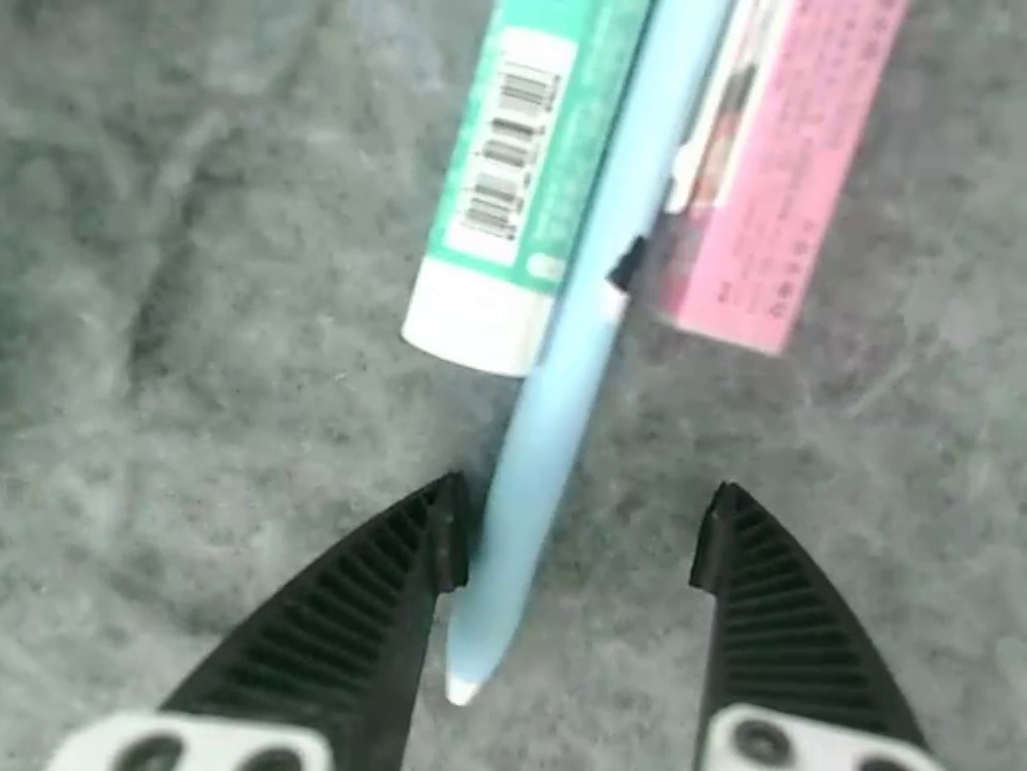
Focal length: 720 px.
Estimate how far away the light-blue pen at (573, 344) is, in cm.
11.1
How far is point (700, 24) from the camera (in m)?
0.10
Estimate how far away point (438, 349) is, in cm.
10.3
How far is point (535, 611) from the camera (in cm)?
12.5
